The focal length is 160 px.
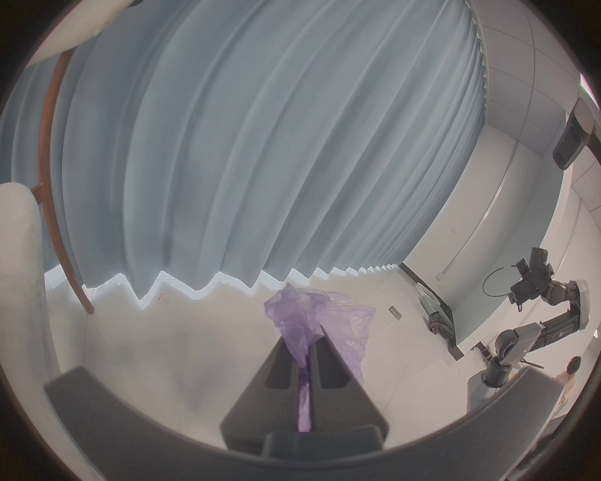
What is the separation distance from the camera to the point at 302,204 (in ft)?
1.92

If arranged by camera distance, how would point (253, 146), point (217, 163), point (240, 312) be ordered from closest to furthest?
point (217, 163), point (253, 146), point (240, 312)

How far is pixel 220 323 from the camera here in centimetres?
49.1

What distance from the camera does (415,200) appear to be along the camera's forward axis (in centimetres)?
111.6

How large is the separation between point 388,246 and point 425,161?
0.82 m

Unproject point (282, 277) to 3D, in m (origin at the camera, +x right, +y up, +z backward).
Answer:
(-0.083, -0.164, -0.714)

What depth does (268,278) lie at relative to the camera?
0.73 m

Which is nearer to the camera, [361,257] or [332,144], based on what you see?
[332,144]

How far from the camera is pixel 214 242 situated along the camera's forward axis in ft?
1.45

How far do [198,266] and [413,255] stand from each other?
2601 mm

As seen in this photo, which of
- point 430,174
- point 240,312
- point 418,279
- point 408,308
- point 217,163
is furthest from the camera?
point 418,279

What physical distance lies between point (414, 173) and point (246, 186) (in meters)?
1.02

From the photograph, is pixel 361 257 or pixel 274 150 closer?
pixel 274 150

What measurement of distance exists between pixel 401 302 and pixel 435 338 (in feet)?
1.57

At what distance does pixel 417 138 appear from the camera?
2.166 feet

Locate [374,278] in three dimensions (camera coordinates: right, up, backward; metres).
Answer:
(0.731, -0.372, -1.490)

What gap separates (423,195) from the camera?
1.16 metres

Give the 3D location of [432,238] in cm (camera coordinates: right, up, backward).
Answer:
(186.6, 3.8, -190.9)

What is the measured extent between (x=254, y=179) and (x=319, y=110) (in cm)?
26.4

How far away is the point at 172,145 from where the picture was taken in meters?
0.27

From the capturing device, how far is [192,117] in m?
0.26

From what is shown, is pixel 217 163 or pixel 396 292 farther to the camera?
pixel 396 292

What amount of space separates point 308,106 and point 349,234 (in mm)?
667
